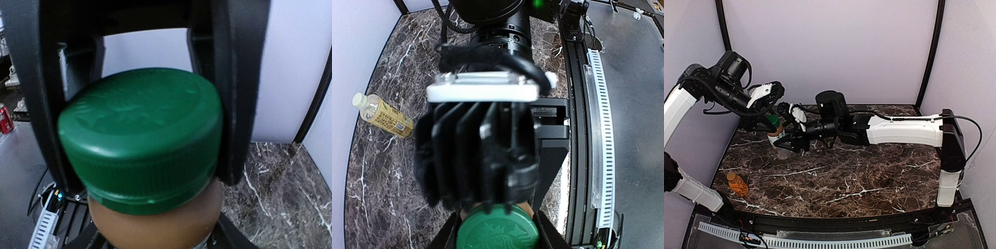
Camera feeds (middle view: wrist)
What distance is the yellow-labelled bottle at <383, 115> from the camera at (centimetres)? 34.2 cm.
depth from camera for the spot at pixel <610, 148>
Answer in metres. 0.392 m.
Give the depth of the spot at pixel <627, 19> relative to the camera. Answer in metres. 0.522 m.
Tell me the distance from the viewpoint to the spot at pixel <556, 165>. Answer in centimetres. 11.6 cm.
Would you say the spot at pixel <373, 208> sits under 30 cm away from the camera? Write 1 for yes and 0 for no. 0
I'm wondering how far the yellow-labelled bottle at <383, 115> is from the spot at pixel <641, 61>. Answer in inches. 31.7 in.
